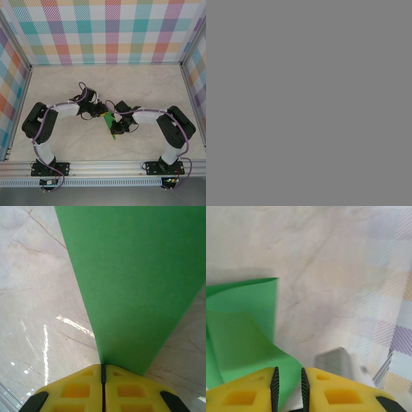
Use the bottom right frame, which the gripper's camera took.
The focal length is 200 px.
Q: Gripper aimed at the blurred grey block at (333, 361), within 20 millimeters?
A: nope
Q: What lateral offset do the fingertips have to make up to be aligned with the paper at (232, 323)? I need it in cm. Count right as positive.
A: -4
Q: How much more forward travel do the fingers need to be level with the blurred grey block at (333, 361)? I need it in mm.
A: 35
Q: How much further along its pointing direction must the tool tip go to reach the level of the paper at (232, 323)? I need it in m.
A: 0.03
